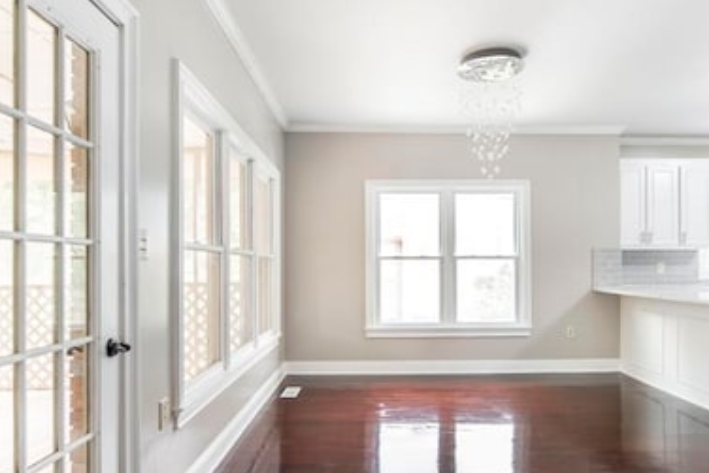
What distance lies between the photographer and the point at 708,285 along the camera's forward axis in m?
5.69

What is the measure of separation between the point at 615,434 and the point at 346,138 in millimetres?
3785

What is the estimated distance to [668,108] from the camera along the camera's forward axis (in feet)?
16.2

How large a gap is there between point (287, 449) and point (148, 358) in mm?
1474

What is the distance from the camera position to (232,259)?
12.4ft

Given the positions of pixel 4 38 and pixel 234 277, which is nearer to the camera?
pixel 4 38

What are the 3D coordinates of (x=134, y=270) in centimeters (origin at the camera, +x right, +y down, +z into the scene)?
(-81, 13, 203)

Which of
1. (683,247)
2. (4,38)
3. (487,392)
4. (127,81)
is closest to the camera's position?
(4,38)

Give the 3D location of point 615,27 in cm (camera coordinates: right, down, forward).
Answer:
(162, -128, 323)

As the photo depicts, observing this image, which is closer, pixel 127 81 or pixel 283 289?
pixel 127 81

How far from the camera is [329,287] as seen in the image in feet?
18.5

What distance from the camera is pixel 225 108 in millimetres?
3364

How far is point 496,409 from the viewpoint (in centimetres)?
410

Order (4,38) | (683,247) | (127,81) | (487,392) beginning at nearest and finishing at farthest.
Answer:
(4,38), (127,81), (487,392), (683,247)

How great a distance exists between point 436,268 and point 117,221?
4140 mm

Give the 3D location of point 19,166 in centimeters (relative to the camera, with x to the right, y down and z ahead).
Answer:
(-87, -18, 147)

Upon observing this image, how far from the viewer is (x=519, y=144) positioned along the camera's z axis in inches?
223

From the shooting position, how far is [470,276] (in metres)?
5.68

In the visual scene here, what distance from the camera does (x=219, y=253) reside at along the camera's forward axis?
3.36 meters

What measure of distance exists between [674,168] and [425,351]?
3.38m

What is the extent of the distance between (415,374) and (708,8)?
3.97 meters

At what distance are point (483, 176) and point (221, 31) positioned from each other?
3.28m

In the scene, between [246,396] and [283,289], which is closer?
[246,396]
